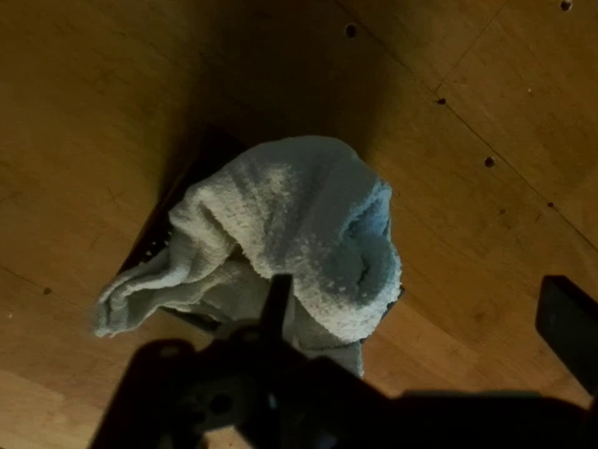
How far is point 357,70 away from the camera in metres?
0.344

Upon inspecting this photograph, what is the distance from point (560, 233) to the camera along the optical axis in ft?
1.360

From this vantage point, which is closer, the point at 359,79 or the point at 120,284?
the point at 120,284

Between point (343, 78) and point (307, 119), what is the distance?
0.135ft

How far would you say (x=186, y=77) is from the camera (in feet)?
1.084

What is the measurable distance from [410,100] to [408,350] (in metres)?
0.234

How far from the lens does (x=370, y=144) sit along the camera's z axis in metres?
0.364

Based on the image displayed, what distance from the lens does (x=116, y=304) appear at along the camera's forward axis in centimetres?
21.5

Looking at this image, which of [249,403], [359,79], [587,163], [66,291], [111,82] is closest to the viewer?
[249,403]

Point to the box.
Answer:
(146,244)

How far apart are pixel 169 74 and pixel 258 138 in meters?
0.076

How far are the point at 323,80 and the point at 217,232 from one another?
0.168 m

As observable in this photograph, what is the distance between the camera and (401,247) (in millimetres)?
397

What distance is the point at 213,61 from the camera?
0.329 m

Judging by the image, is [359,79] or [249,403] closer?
[249,403]

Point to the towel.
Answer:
(298,219)

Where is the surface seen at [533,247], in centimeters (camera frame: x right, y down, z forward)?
(22.1, 2.2, 41.6)

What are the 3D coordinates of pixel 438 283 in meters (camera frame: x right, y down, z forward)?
(0.129, 0.054, 0.414)

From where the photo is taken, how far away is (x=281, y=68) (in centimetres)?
33.7
